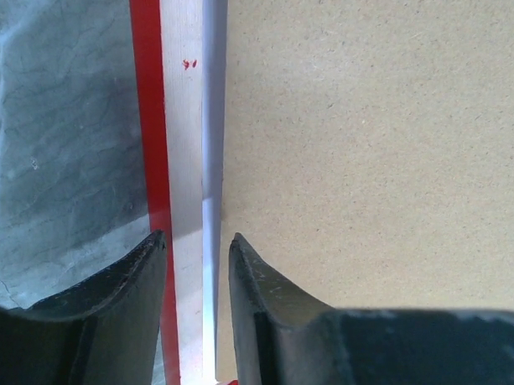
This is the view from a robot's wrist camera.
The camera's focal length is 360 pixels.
<question>Tell me how much farther the gripper must advance to line up with the photo strip at column 213, row 160.</question>
<answer>Approx. 31 mm.</answer>
<question>What left-right shift would put the TCP in line with the photo strip at column 213, row 160?</question>
<answer>That's 6 mm to the right.</answer>
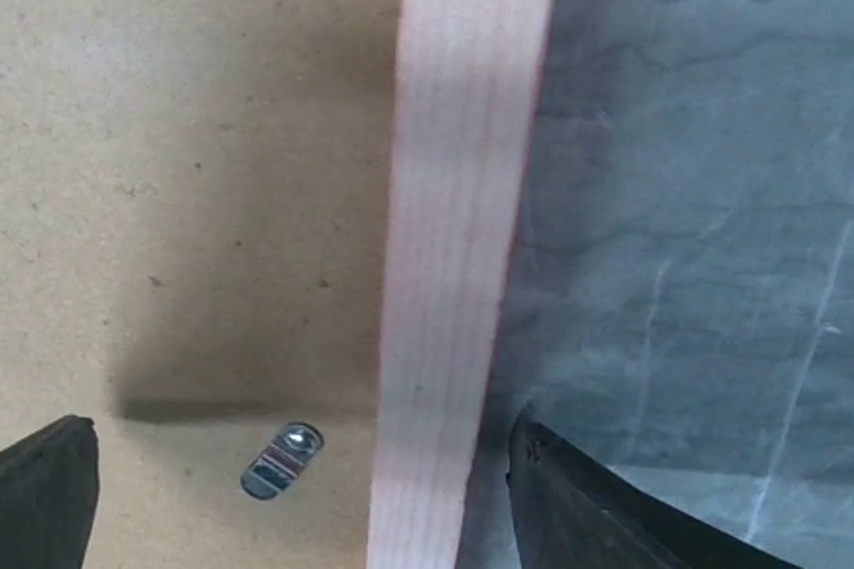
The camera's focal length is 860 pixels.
<question>What left-right shift would put the TCP in line with the clip?</question>
<answer>That's 3 mm to the left.</answer>
